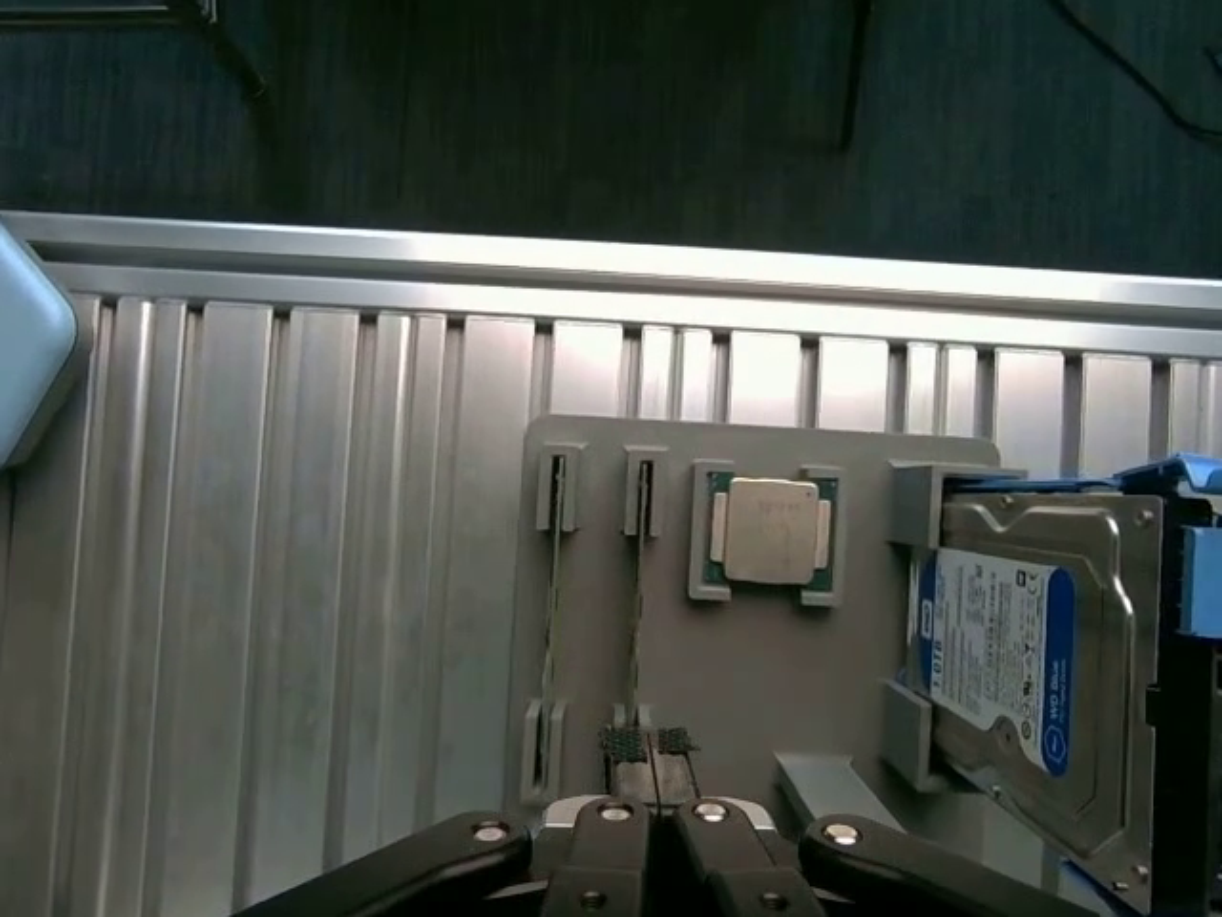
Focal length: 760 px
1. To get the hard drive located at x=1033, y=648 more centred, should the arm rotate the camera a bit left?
No
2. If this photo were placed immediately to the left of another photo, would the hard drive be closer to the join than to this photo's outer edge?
Yes
